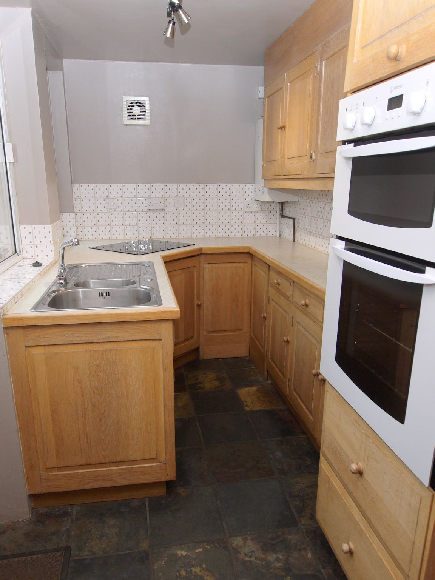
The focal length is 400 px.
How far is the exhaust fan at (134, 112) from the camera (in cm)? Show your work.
Endpoints: (136, 96), (136, 125)
Actual size ≈ 22.2 cm
Size in pixels = 125 - 96 = 29 px
Depth = focal length · actual size / size in pixels = 400 · 22.2 / 29 = 306.2 cm
